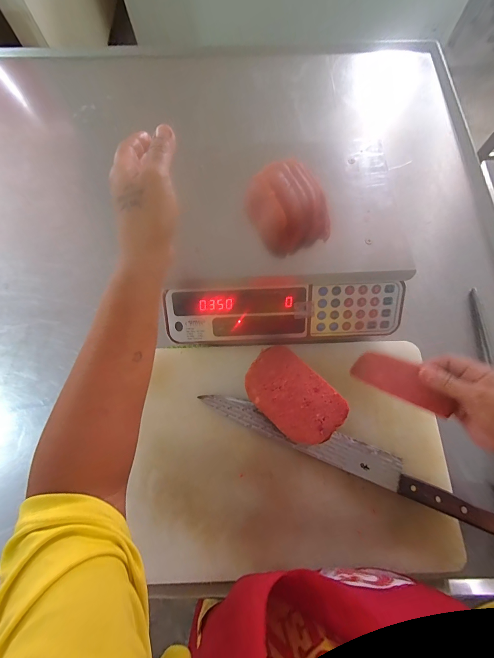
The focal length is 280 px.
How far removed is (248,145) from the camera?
0.638 metres

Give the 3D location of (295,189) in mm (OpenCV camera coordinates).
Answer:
(64, -185, 378)

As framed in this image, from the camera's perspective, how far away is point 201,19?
159.2 centimetres

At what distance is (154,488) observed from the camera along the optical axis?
377 mm

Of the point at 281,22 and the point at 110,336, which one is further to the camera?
the point at 281,22

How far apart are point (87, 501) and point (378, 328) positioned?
403 mm

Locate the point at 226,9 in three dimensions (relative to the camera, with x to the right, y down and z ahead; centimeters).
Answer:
(-11.4, -177.3, 157.9)

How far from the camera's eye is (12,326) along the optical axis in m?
0.495

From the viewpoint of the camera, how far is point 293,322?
42.4 centimetres

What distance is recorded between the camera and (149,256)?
22.6 cm

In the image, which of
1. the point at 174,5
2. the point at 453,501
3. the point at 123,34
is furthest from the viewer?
the point at 123,34

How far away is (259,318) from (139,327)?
22.1 centimetres

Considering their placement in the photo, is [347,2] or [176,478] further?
[347,2]

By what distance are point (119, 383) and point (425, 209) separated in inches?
24.31

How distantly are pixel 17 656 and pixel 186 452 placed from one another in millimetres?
261

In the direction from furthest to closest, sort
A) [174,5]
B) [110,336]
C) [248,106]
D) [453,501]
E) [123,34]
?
[123,34]
[174,5]
[248,106]
[453,501]
[110,336]

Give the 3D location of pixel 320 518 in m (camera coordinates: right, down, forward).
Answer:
(0.095, 0.246, 0.369)

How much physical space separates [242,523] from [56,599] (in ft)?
0.850

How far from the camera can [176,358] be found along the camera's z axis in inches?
17.10

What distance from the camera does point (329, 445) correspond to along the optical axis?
391mm

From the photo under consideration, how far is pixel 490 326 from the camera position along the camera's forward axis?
1.571ft

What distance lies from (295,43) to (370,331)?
2248 millimetres

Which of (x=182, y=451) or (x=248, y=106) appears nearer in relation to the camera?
(x=182, y=451)
